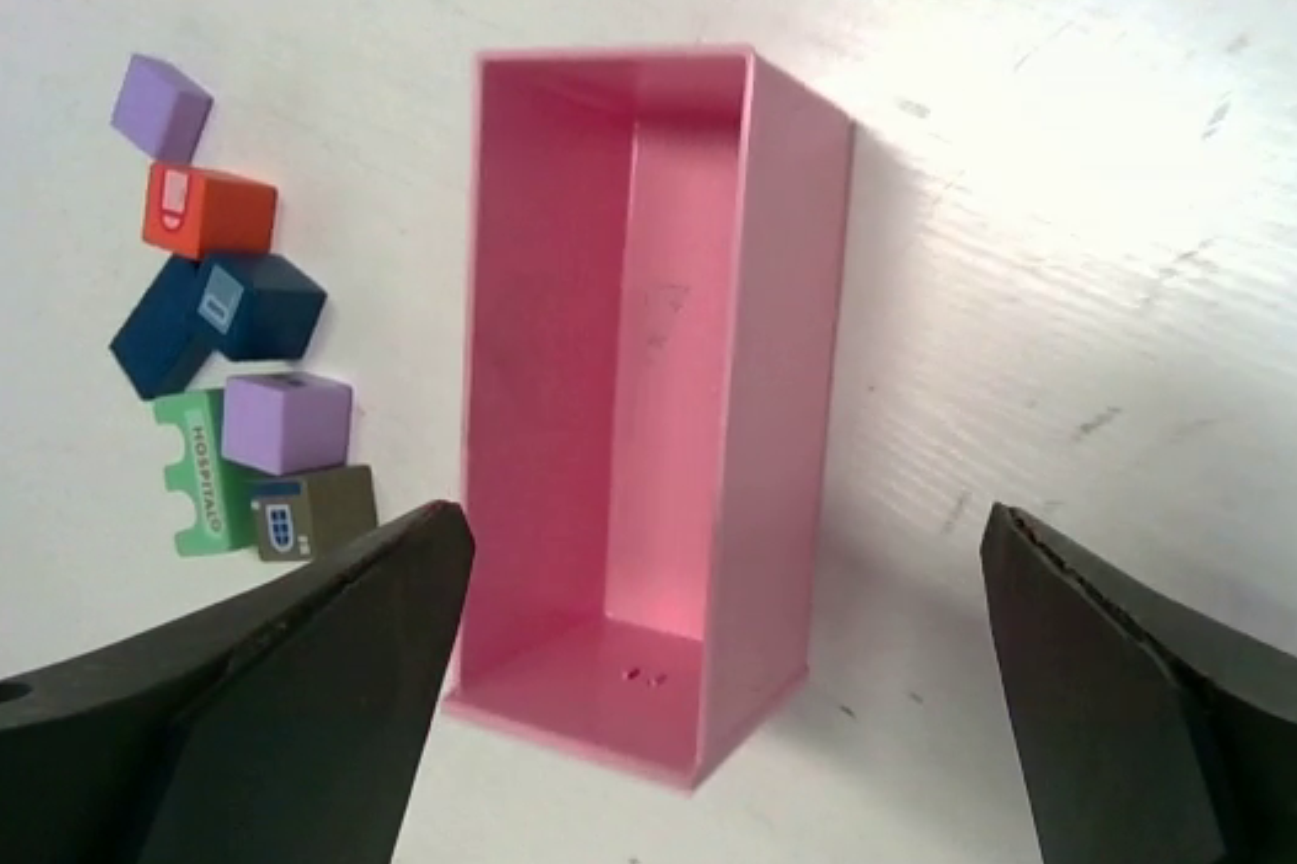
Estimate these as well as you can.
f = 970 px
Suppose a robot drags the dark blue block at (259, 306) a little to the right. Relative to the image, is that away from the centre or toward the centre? toward the centre
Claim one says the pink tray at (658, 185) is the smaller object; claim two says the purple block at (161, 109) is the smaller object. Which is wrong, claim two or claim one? claim one
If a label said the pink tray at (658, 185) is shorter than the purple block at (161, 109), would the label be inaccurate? yes
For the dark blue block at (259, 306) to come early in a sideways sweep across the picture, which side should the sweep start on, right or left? left
